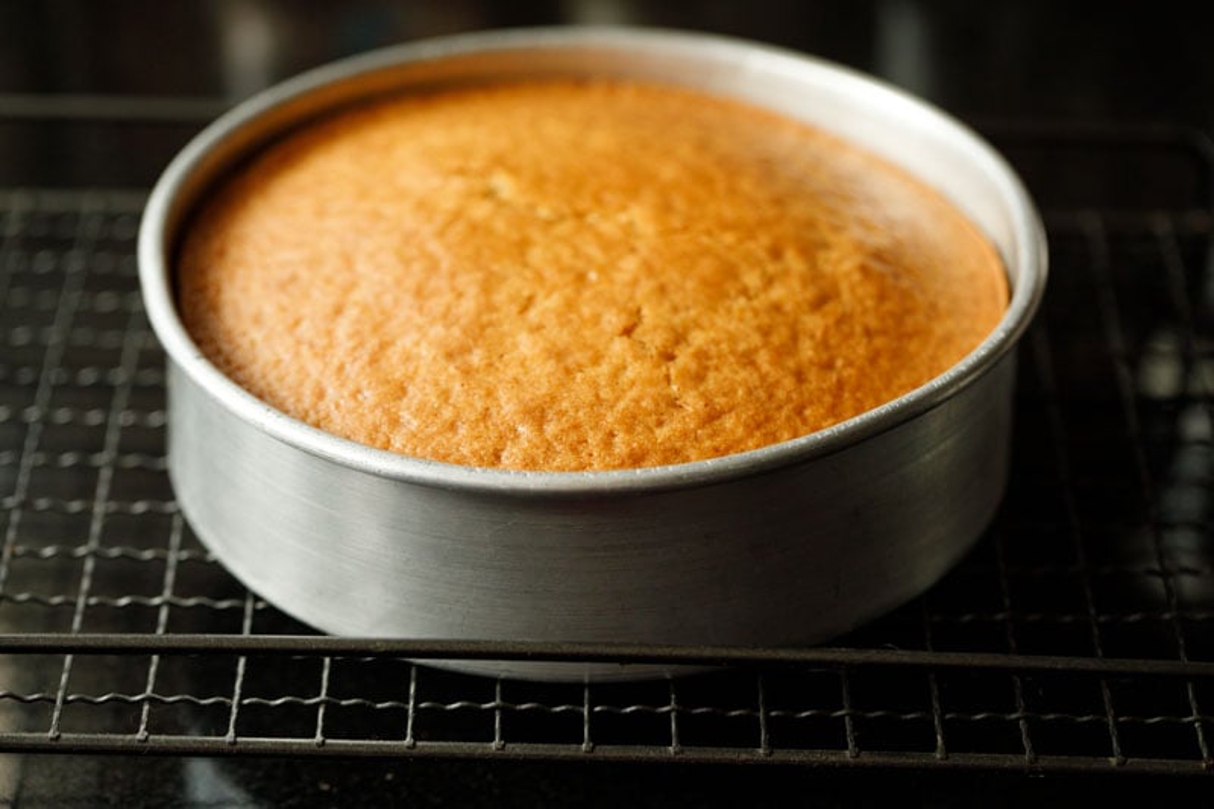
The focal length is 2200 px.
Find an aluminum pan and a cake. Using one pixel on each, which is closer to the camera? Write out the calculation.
Aluminum pan: at (601, 527), depth ≈ 47.7 cm
Cake: at (577, 273), depth ≈ 54.9 cm
Depths: 47.7 < 54.9
Closer: aluminum pan
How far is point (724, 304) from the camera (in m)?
0.541
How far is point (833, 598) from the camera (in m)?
0.509
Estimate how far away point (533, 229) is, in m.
0.563
